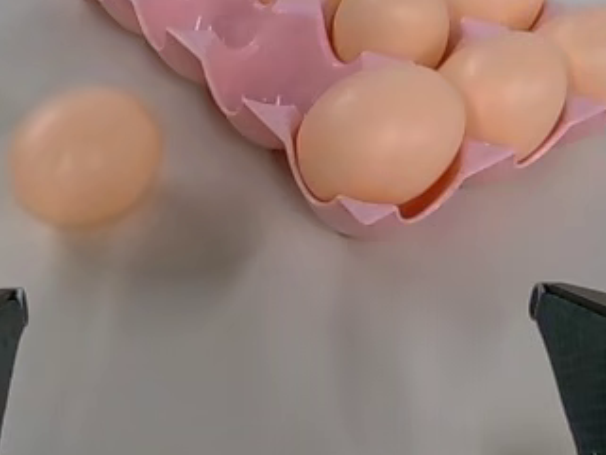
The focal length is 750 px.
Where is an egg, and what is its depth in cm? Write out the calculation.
Pixel: (380, 134)
Endpoints: (297, 134), (463, 134)
Span in pixels = 463 - 297 = 166 px
Actual span ≈ 4.6 cm
Distance from the camera = focal length · actual span / span in pixels = 750 · 4.6 / 166 = 20.8 cm
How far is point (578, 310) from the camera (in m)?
0.092
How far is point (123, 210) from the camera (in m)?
0.230
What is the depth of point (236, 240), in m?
0.234
